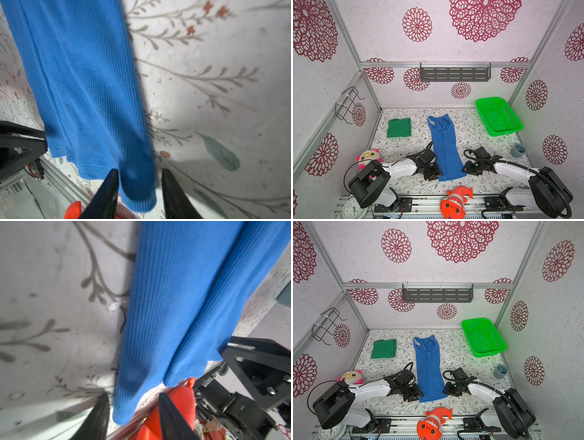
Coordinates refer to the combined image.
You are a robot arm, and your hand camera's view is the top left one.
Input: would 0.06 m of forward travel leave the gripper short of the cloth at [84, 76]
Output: No
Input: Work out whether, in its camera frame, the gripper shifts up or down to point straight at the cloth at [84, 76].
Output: Move the hand up.
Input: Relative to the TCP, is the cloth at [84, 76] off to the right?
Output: No
